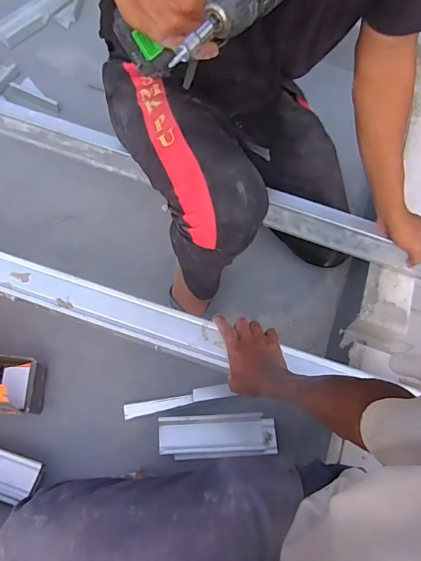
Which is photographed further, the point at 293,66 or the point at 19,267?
the point at 19,267

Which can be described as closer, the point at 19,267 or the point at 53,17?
the point at 19,267

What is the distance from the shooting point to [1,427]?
32.51 inches

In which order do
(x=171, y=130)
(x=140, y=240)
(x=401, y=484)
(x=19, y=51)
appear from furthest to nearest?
1. (x=19, y=51)
2. (x=140, y=240)
3. (x=171, y=130)
4. (x=401, y=484)

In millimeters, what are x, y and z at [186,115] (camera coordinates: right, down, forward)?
(-34, -221, 613)

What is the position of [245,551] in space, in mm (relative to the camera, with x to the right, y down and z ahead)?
(38, 295, 409)

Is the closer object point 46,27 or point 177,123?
point 177,123

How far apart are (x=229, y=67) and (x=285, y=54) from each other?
3.25 inches

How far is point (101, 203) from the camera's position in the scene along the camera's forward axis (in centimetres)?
107.7

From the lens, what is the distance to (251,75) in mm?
676

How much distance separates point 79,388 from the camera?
0.895 metres

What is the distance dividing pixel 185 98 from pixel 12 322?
1.957 feet

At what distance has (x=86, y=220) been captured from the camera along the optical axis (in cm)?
107.6

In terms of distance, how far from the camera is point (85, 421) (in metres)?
0.879

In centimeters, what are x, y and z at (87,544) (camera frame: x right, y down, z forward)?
(-11.2, 24.0, 34.0)

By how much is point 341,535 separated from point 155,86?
0.634 metres

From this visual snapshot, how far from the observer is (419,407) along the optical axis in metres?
0.308

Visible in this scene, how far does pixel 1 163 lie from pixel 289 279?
2.533 feet

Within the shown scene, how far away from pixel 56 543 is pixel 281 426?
580 millimetres

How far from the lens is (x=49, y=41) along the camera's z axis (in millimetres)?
1282

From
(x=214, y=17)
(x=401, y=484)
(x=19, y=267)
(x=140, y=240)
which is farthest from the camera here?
(x=140, y=240)

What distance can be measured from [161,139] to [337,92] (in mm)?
653

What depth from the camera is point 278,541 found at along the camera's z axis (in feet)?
1.401
